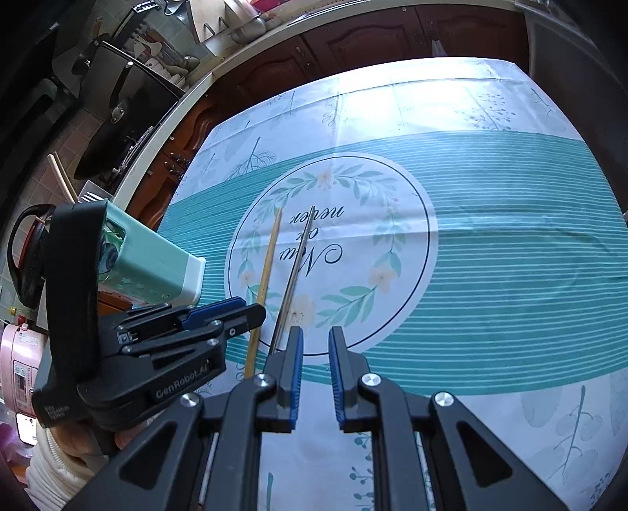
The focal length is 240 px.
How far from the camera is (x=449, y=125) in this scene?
7.72 inches

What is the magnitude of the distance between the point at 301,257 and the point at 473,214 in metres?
0.151

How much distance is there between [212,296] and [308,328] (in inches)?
4.95

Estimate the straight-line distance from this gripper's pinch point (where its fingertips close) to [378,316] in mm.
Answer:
56

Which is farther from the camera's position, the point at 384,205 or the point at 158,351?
the point at 384,205

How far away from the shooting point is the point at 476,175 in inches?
6.53

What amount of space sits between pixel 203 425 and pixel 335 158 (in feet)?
0.849

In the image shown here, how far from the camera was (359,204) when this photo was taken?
20.8 centimetres

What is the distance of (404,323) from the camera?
0.154m

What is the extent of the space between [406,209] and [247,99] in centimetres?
88.8

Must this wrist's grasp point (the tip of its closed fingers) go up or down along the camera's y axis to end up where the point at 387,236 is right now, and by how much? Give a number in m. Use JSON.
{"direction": "up", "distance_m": 0.063}

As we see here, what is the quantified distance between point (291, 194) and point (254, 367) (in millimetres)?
178

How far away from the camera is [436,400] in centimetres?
6.5

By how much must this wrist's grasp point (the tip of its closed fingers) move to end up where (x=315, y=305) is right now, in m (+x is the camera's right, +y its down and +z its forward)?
(0.000, -0.008, 0.060)

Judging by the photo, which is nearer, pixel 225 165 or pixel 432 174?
pixel 432 174

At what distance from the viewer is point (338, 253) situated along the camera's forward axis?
0.648 ft

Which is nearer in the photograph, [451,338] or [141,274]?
[451,338]

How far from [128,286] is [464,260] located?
311mm

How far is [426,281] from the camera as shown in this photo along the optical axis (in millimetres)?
158

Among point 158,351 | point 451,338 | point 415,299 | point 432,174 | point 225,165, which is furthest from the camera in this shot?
point 225,165

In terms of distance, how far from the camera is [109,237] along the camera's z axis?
167 millimetres

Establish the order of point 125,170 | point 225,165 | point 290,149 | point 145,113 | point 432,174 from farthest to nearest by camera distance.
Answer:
point 145,113
point 125,170
point 225,165
point 290,149
point 432,174

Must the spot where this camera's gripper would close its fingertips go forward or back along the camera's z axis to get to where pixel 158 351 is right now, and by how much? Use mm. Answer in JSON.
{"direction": "back", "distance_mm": 25}

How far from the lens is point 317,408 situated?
15.5 centimetres

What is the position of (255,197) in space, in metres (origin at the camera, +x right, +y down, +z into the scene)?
(-0.072, -0.089, 0.279)

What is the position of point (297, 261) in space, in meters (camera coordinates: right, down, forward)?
(-0.015, -0.007, 0.209)

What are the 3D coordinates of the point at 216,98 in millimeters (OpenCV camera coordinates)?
(-363, -638, 672)
